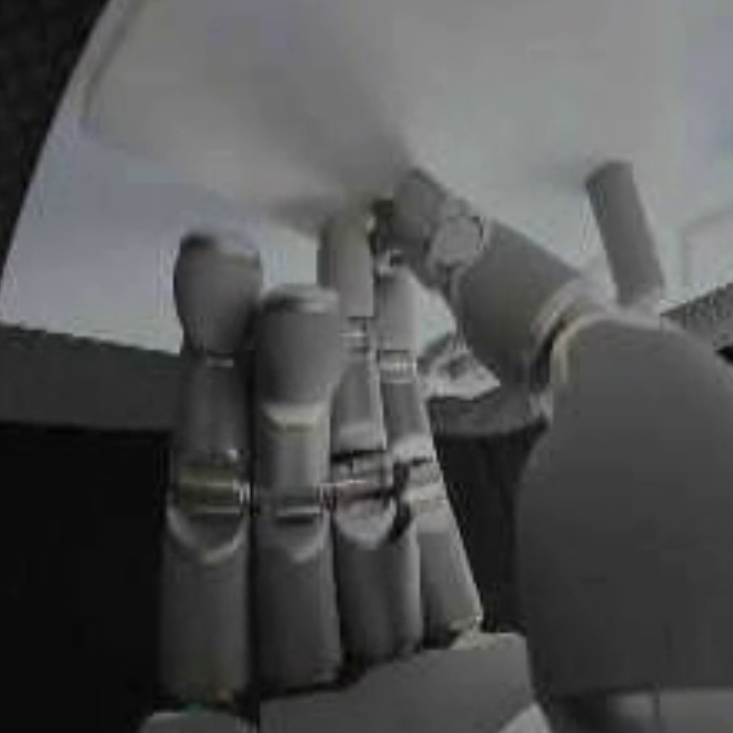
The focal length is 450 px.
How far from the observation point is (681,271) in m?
0.237

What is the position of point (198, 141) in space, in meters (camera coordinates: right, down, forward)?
(-0.039, -0.040, 0.095)

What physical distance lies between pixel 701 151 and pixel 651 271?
0.067m

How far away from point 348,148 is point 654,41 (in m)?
0.081

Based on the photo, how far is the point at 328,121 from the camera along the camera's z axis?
0.321ft

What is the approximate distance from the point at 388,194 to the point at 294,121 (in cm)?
3.6

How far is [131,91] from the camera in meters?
0.079

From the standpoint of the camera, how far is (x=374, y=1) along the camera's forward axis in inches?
2.89

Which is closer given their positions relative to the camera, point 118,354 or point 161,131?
point 161,131

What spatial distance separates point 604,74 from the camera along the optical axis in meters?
0.092

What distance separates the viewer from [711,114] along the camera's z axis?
0.112 m

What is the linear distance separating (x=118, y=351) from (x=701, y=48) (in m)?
0.249

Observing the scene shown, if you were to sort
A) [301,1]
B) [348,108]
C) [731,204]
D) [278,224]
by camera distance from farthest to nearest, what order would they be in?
[731,204], [278,224], [348,108], [301,1]

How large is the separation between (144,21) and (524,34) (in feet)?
0.246

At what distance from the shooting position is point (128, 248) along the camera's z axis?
13.5cm

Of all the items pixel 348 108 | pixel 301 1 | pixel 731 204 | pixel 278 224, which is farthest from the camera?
pixel 731 204

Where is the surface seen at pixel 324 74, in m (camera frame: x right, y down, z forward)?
(-0.011, -0.048, 0.086)

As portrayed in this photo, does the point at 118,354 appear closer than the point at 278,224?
No

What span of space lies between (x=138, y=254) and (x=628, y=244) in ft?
0.501

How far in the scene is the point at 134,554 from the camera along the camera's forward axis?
1.000 ft

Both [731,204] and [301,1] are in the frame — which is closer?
[301,1]

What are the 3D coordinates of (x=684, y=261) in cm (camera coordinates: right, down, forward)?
(19.3, -5.5, 22.2)

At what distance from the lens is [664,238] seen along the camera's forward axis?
19.2 centimetres
